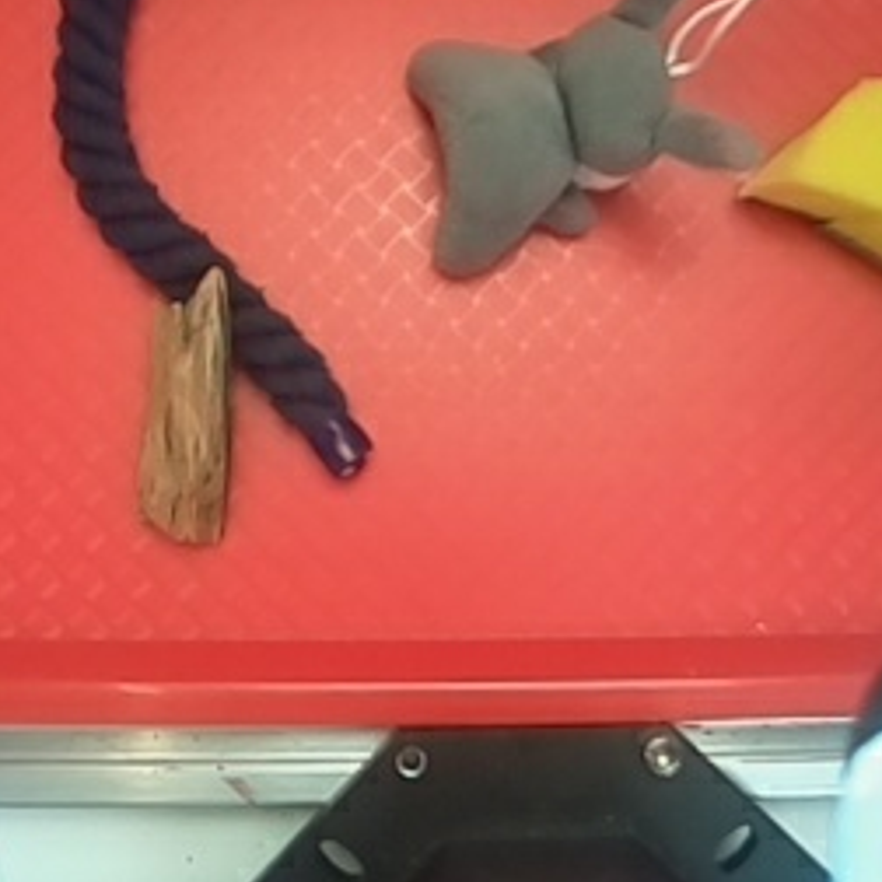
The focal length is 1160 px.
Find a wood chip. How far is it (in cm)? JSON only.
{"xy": [187, 414], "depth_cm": 27.1}
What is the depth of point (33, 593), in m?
0.288
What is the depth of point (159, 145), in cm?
29.7
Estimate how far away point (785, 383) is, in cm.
29.6
